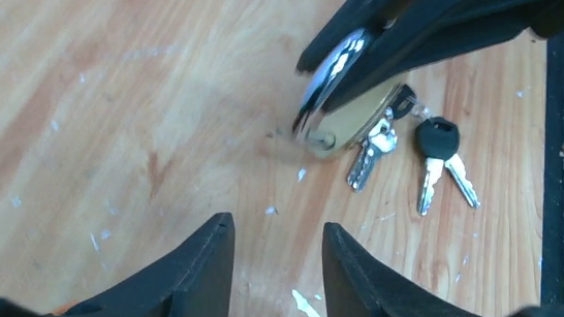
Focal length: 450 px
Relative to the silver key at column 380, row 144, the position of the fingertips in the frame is lower.
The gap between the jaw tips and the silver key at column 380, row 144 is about 110 mm.
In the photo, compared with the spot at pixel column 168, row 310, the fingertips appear higher.
